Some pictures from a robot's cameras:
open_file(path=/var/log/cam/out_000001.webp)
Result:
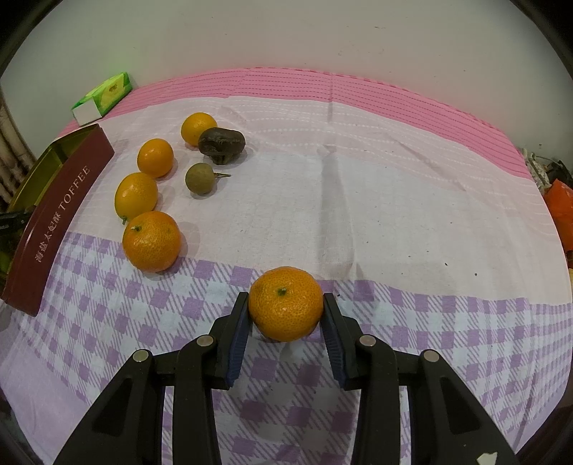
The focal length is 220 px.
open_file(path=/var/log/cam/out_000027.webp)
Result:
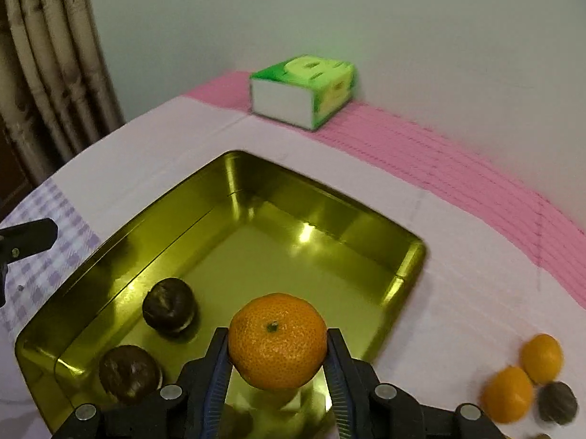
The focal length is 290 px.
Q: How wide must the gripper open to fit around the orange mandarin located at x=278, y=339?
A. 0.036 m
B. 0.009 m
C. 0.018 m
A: A. 0.036 m
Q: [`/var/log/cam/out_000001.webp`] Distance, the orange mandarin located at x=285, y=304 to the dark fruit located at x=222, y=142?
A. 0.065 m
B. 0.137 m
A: B. 0.137 m
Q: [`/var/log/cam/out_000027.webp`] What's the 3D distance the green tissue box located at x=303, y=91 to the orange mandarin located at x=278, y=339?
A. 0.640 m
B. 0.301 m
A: B. 0.301 m
